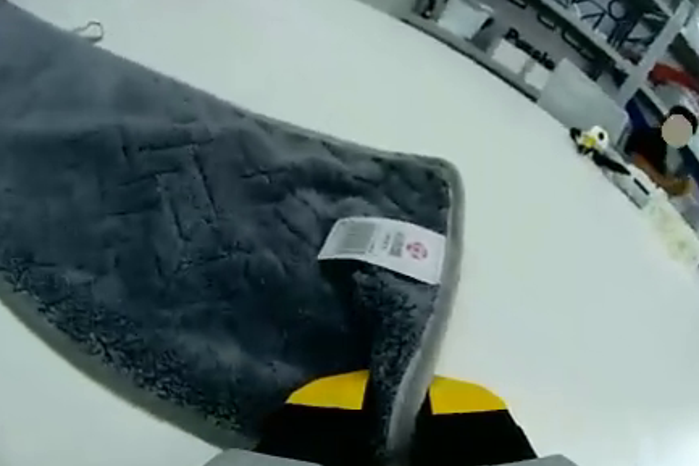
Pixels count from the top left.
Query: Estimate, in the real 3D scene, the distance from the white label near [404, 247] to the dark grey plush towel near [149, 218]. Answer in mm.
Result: Around 111 mm, point to point.
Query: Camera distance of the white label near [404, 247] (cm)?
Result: It's 14 cm away.
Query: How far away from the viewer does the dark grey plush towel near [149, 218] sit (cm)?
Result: It's 12 cm away.
